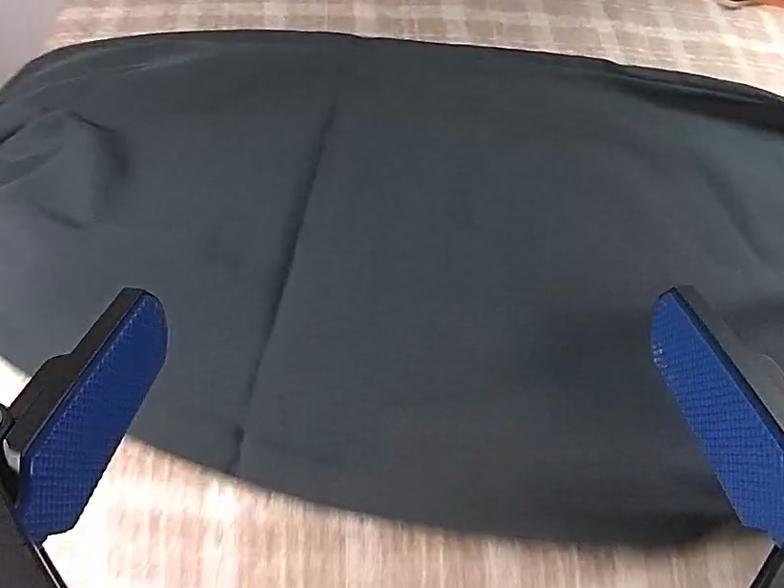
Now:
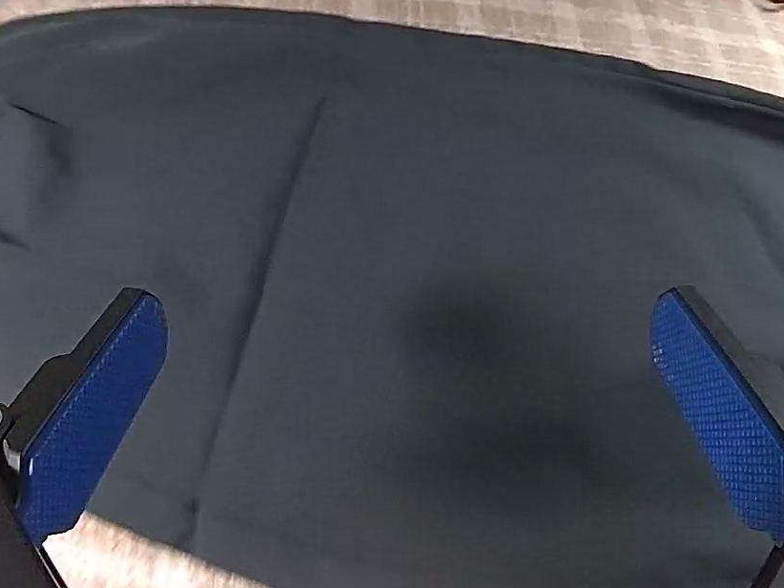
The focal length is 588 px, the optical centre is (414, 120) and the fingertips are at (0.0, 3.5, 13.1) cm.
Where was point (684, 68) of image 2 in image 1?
[649, 63]
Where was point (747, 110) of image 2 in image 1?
[708, 96]
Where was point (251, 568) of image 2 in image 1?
[289, 485]
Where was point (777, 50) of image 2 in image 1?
[738, 43]
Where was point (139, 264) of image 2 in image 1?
[189, 242]
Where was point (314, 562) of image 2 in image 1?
[342, 478]
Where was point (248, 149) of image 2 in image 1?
[275, 147]
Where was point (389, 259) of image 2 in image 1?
[399, 232]
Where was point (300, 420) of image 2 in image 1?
[328, 360]
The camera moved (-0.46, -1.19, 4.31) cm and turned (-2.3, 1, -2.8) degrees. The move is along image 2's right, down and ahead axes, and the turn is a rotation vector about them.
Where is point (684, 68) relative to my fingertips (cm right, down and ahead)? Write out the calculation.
Match in image 1: (649, 63)
Lens distortion: too large to triangulate
Depth by eye ≈ 25.6 cm
Right of the camera ≈ 12.7 cm
Down from the camera ≈ -2.5 cm
Offset = (right, down, depth) − fingertips = (12.7, -2.5, 25.6) − (0.0, 3.5, 13.1) = (12.7, -6.0, 12.5) cm
Would the fingertips close on that exact spot? no
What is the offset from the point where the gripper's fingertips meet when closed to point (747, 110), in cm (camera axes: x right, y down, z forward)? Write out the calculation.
Match in image 1: (708, 96)
Lens distortion: too large to triangulate
Depth by eye ≈ 24.5 cm
Right of the camera ≈ 15.7 cm
Down from the camera ≈ -0.5 cm
Offset = (right, down, depth) − fingertips = (15.7, -0.5, 24.5) − (0.0, 3.5, 13.1) = (15.7, -4.0, 11.4) cm
Would the fingertips close on that exact spot? no
